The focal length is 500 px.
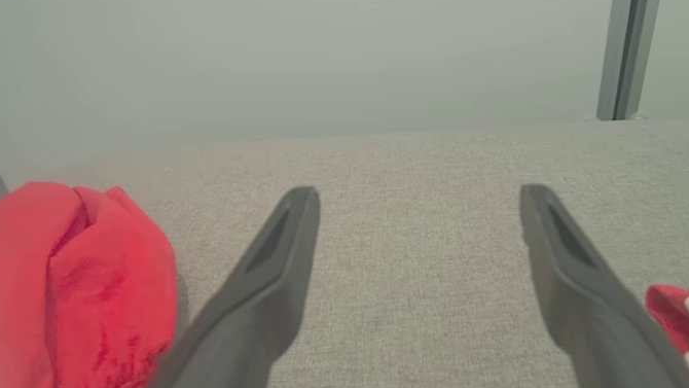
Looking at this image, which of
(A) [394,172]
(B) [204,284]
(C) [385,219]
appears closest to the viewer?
(B) [204,284]

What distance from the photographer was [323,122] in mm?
768

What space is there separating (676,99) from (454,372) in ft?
2.34

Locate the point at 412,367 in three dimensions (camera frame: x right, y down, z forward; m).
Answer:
(0.032, 0.080, 0.234)

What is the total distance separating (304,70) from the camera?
0.73 metres

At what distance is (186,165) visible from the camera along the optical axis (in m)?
0.47

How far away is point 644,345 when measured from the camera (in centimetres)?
6.2

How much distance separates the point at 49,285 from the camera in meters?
0.25

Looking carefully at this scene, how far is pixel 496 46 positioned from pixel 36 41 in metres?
0.63

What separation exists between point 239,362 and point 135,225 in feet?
0.78

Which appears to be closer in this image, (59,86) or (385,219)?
(385,219)

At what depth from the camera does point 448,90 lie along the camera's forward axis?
0.72m

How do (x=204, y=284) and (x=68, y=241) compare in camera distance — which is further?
(x=204, y=284)

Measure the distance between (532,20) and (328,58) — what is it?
0.29 metres

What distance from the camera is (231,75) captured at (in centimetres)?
74.0

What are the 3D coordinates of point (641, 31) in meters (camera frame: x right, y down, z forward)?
(0.432, -0.238, 0.667)

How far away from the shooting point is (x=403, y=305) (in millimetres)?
265

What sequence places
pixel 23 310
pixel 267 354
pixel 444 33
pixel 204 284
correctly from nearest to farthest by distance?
pixel 267 354
pixel 23 310
pixel 204 284
pixel 444 33

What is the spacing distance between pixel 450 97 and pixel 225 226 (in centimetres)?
47.4

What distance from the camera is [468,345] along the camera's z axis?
237 mm

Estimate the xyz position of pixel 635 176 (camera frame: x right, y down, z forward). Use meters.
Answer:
(0.210, -0.012, 0.338)

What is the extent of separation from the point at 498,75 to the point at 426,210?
0.45 meters
